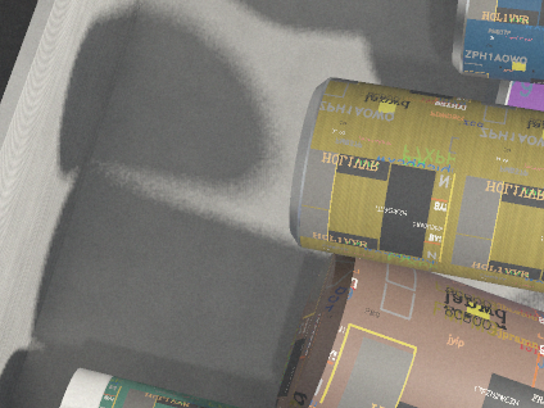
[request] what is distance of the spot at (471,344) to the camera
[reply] 0.521 m.
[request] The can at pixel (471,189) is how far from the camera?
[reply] 0.490 m.
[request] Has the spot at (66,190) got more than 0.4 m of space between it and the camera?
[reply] Yes.
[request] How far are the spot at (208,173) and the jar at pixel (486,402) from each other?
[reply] 0.223 m.
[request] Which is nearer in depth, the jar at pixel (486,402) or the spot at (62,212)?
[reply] The jar at pixel (486,402).
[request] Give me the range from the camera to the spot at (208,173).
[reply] 0.689 m.
